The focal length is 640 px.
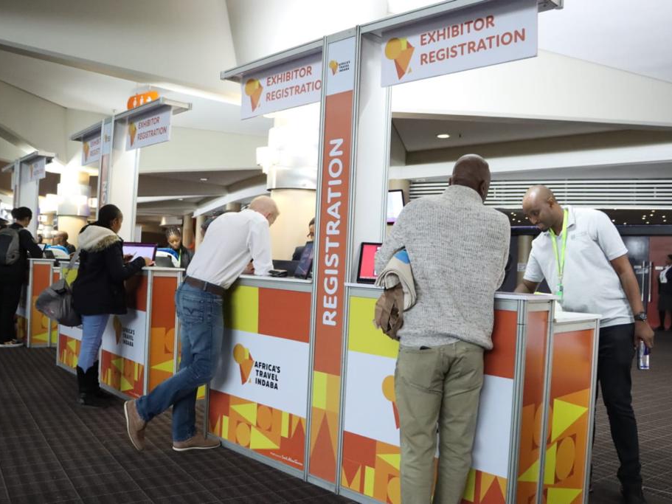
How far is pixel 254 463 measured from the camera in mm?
3540

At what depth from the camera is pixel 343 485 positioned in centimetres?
311

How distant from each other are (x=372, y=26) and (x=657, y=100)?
6469mm

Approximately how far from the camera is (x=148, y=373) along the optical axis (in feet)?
15.4

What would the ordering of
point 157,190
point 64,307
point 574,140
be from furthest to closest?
point 157,190 > point 574,140 > point 64,307

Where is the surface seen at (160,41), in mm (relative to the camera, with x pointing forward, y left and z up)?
(8860, 2423, 2901)

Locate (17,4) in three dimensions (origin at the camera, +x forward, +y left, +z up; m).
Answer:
(7.76, 3.85, 3.00)

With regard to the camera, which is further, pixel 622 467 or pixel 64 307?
pixel 64 307

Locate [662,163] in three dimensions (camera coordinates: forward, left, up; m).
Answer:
(9.77, -4.96, 1.34)

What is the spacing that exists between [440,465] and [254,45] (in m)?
6.90

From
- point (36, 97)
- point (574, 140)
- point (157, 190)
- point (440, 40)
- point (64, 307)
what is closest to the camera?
point (440, 40)

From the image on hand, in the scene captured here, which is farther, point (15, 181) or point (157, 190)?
point (157, 190)

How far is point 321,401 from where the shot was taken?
3258 millimetres

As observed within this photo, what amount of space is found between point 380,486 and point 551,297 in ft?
3.81

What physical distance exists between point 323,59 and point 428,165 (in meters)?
9.60

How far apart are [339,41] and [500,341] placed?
1837 mm

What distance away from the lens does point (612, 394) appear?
121 inches

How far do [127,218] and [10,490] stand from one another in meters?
6.15

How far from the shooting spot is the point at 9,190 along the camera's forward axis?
24948 mm

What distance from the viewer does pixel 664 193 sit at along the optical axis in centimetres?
1122

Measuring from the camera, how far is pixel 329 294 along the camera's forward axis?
3.24m

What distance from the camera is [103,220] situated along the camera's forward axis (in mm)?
4683

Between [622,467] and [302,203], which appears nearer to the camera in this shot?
[622,467]
